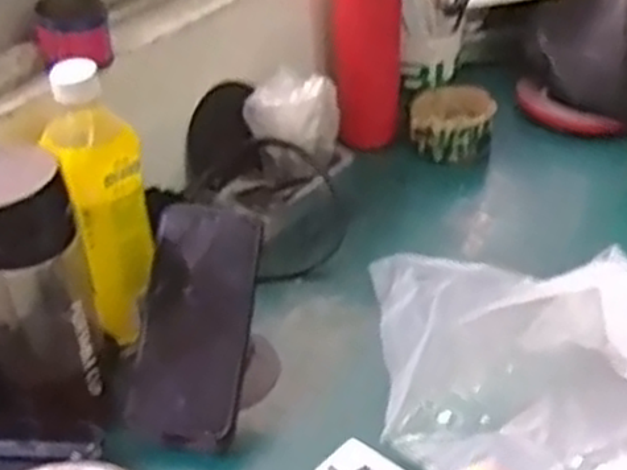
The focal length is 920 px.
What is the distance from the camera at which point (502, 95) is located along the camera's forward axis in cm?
103.5

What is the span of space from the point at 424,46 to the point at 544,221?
225 millimetres

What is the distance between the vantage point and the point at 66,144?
2.128 feet

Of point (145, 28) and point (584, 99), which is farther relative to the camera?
point (584, 99)

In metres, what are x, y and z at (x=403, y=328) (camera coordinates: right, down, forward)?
(0.058, 0.060, 0.595)

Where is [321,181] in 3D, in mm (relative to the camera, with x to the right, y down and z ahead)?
(7, -47, 831)

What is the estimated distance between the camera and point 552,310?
2.263 ft

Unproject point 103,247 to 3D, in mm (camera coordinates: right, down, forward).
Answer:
(-153, 10, 680)

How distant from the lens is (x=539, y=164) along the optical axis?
968mm

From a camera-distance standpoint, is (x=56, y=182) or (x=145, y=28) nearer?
(x=56, y=182)

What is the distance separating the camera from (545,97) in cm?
102.2

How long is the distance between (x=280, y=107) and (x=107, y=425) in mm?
322

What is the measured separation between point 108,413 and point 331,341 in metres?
0.185

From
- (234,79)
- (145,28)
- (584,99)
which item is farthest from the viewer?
(584,99)

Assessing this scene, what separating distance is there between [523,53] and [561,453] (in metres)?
0.567

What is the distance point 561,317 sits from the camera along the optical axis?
0.690 m

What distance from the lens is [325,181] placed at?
83.2 centimetres

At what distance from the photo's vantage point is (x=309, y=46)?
916 mm

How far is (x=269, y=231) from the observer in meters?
0.817

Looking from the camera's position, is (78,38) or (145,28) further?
(145,28)

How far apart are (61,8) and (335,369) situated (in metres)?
0.336

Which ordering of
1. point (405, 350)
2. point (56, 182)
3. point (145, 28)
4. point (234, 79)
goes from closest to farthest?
point (56, 182)
point (405, 350)
point (145, 28)
point (234, 79)

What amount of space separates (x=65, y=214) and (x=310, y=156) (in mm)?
315
